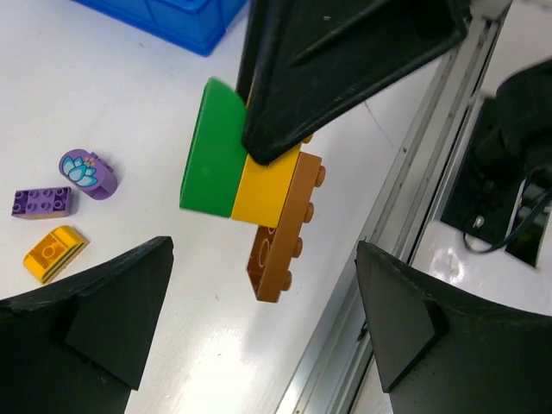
Measured side to side, is the purple brick located at (40, 203) larger than 2 centimetres?
Yes.
Say the depth of the yellow brick located at (263, 187). Use a full sentence.
The camera is separated from the yellow brick located at (263, 187) by 12.8 centimetres.
How wide must the gripper open to fit around the green brick located at (217, 153)? Use a full sentence.
The estimated width of the green brick located at (217, 153) is 2.0 centimetres.
What's the overall length of the green brick located at (217, 153)? Use a full sentence.
At its longest, the green brick located at (217, 153) measures roughly 4.4 centimetres.
which one closer to camera, the purple brick located at (40, 203) or the green brick located at (217, 153)? Use a full sentence.
Between the purple brick located at (40, 203) and the green brick located at (217, 153), the one that comes first in depth is the green brick.
how far apart the purple brick located at (40, 203) and the green brick located at (217, 153)
Use a full sentence.
The distance separating the purple brick located at (40, 203) and the green brick located at (217, 153) is roughly 36.5 centimetres.
